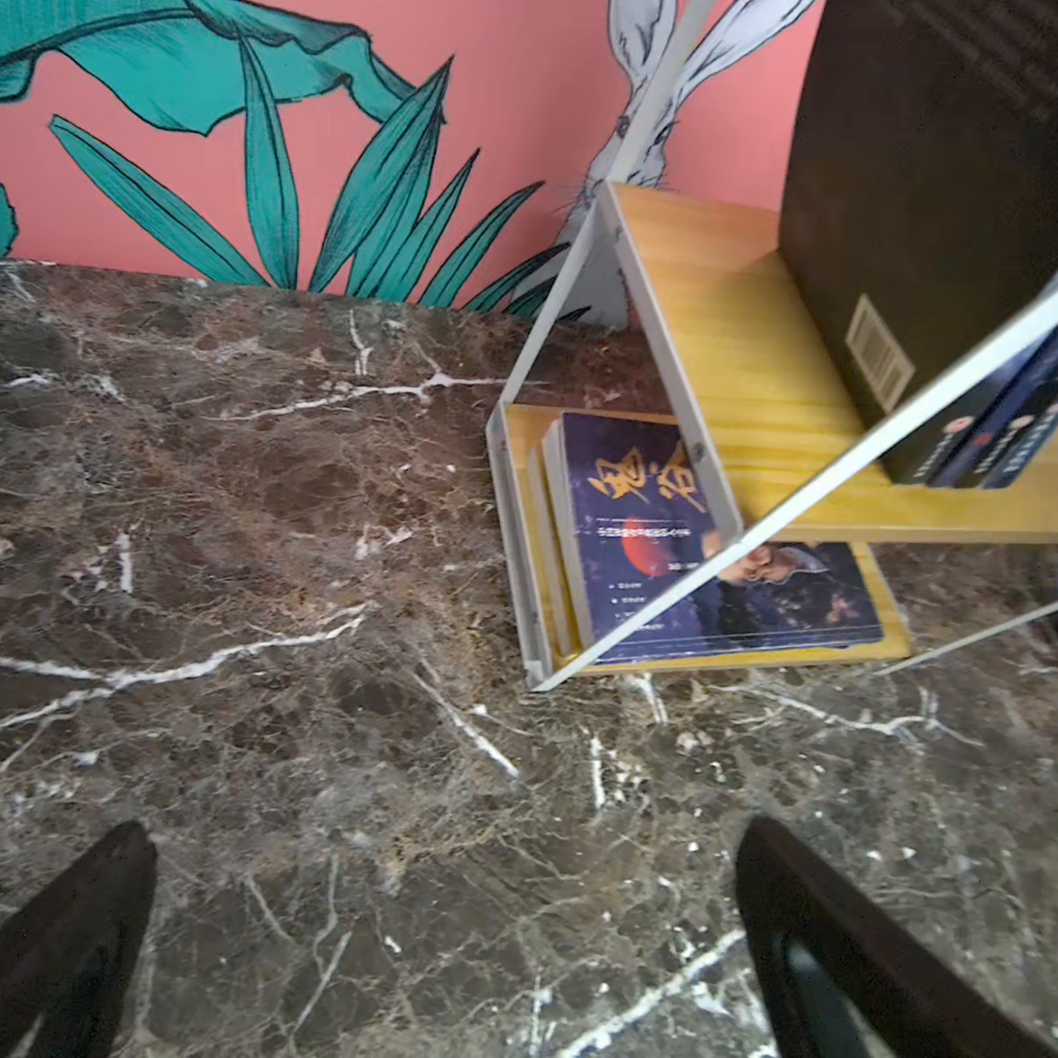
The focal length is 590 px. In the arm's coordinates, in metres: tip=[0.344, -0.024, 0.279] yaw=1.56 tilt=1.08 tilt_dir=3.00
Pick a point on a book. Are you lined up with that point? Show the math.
Book: pixel (983, 119)
Going straight down, the gripper lands at: (324, 911)
Gap right in the picture ≈ 0.151 m
Gap up in the picture ≈ 0.177 m
Picture right, in the arm's axes = (cos(yaw), sin(yaw)) = (cos(1.56), sin(1.56)) = (0.011, 1.000)
Picture up, in the arm's axes = (-sin(yaw), cos(yaw)) = (-1.000, 0.011)
Move = gap right × picture right + gap up × picture up = 0.151 × (0.011, 1.000) + 0.177 × (-1.000, 0.011) = (-0.175, 0.153) m
Target = tip + move = (0.344, -0.024) + (-0.175, 0.153) = (0.169, 0.129) m
Length of the move = √((-0.175)² + 0.153²) = 0.232 m
Lined up (within 0.02 m)? 0.232 ≥ 0.02, so no
